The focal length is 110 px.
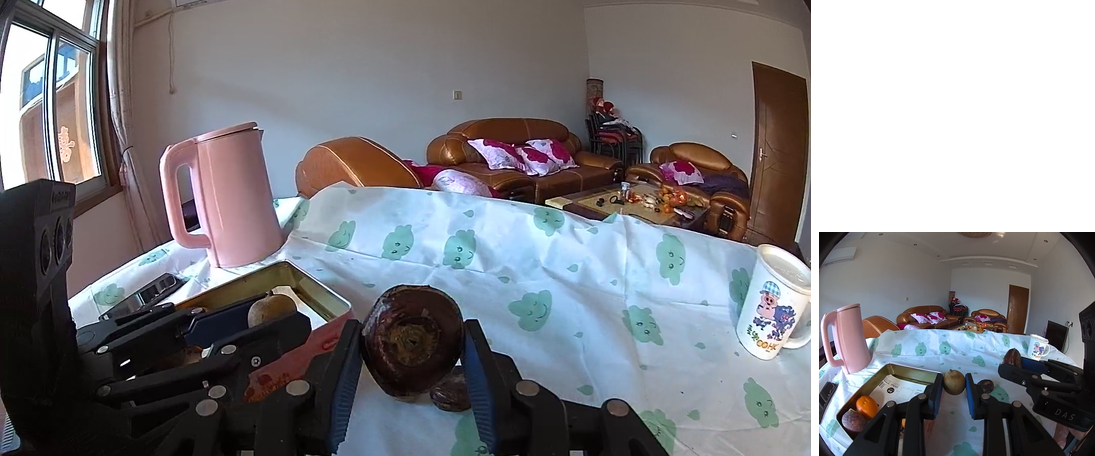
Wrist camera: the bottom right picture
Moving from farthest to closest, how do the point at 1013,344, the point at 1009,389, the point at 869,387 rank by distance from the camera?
the point at 1013,344
the point at 1009,389
the point at 869,387

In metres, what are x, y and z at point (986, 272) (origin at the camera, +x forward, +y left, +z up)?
(3.431, -1.380, 3.296)

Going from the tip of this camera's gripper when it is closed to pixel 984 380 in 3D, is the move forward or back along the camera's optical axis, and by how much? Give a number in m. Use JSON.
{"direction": "forward", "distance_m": 0.100}

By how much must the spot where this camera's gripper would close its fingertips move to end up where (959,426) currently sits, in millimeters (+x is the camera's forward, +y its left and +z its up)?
(15, -10, -95)

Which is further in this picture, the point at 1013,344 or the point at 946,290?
the point at 946,290

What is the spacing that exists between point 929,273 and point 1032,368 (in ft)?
12.86

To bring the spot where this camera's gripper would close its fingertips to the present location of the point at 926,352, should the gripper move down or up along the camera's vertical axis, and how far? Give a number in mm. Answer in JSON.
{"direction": "up", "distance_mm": 27}

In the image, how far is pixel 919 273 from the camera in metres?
2.49

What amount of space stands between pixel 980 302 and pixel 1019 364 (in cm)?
452.5

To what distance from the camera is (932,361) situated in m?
0.33

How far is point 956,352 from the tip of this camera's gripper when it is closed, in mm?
267

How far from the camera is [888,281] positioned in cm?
175.2

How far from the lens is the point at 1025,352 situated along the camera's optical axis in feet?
1.43

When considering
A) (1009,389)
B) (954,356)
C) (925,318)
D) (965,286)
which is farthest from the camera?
(965,286)

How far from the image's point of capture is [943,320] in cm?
310.5

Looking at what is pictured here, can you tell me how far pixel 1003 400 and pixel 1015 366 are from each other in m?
0.14

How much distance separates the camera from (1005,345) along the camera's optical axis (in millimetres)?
440

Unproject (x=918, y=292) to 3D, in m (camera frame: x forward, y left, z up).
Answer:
(2.765, 1.089, 1.770)

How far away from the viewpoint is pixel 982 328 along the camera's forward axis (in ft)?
7.02

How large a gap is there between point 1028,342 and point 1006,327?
3.16 m

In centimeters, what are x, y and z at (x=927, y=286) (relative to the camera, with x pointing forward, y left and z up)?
(300.8, 89.4, 216.5)

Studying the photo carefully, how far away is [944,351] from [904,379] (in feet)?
0.62

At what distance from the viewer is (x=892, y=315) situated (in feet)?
7.28

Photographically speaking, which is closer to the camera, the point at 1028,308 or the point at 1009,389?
the point at 1009,389

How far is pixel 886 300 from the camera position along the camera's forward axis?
1911mm

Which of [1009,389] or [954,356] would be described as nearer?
[1009,389]

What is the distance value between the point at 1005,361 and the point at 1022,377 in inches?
1.35
